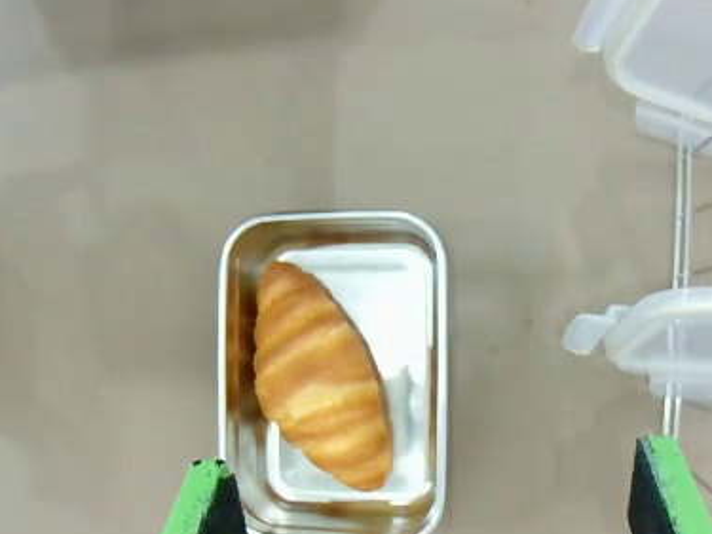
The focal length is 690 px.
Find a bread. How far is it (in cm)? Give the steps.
Location: (319, 388)
Opposite edges: (273, 263), (354, 486)
Span in pixels = sqrt((354 - 273)^2 + (486 - 263)^2) = 237 px
Actual span ≈ 14.0 cm
Distance from the camera = focal length * actual span / span in pixels = 690 * 14.0 / 237 = 40.8 cm
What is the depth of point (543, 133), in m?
0.418
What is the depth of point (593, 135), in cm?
41.5
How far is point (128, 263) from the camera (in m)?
0.443
